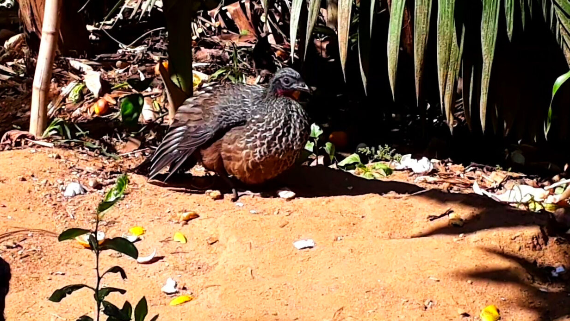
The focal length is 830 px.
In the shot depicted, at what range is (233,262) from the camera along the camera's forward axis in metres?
3.33

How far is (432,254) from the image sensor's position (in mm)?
3335

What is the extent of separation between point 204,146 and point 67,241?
1.09 m

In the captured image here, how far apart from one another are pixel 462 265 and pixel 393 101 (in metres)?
2.65

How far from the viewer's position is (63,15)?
5909 millimetres

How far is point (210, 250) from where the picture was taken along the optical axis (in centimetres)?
354

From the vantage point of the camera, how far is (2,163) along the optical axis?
172 inches

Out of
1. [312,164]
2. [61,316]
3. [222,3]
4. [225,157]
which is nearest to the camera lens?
[61,316]

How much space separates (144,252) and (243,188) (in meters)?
1.11

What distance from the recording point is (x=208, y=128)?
4.39 meters

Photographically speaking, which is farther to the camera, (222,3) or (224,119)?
(222,3)

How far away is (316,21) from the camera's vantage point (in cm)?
458

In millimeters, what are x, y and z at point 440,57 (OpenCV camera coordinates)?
(822, -545, 4402)

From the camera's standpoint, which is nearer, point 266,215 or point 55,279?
point 55,279

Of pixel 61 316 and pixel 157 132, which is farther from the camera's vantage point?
pixel 157 132

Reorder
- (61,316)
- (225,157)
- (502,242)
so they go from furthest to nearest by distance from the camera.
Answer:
(225,157)
(502,242)
(61,316)

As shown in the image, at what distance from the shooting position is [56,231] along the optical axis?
12.3 ft

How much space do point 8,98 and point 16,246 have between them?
2.54 metres

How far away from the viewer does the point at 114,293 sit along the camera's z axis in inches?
118

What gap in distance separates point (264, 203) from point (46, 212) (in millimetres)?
1066

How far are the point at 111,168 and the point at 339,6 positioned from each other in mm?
1525

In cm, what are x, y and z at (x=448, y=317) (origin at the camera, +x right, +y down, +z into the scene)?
(55, 53, 283)

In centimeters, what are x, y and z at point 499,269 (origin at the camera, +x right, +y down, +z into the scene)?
(83, 42, 323)
